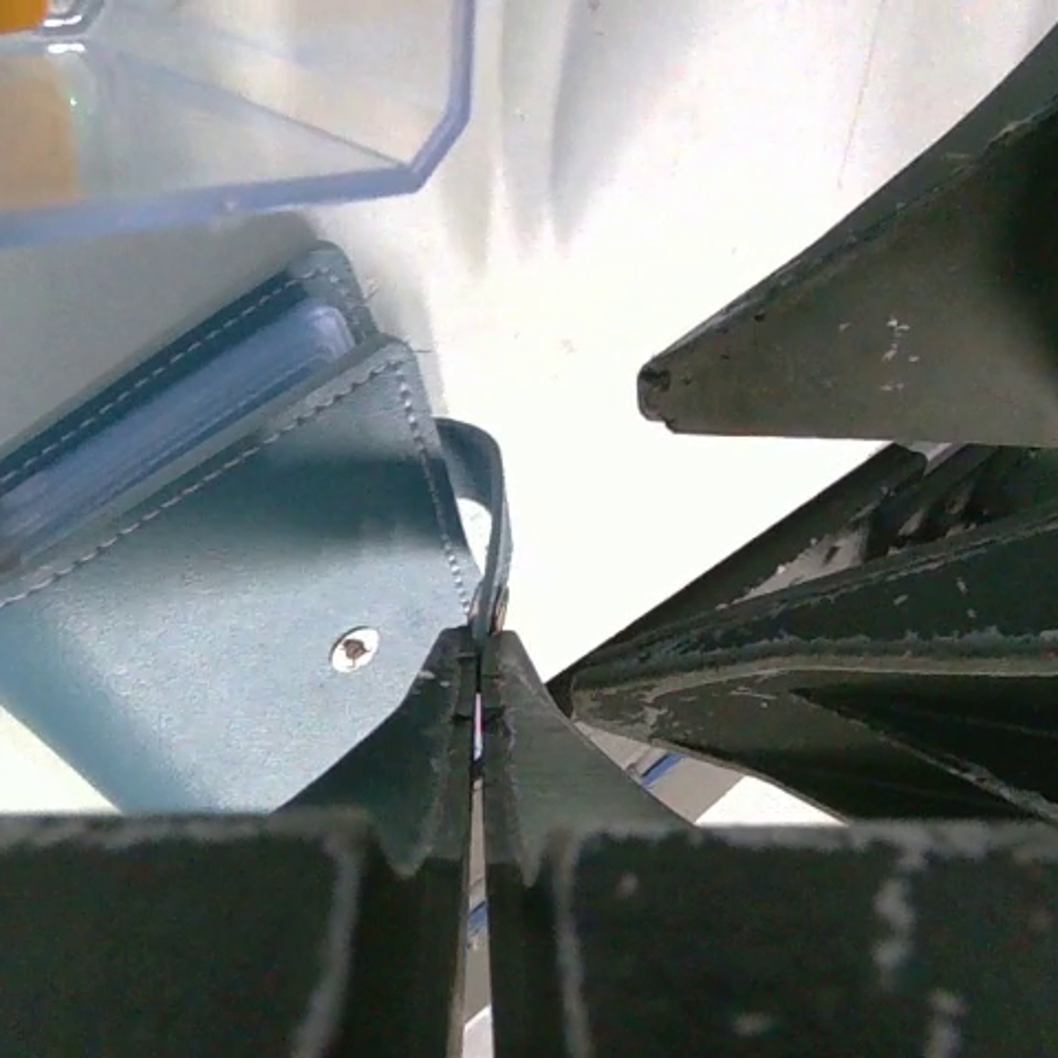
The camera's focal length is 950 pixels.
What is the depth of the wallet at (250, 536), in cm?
13.0
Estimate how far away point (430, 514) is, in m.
0.151
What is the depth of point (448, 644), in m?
0.135
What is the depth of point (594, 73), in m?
0.166
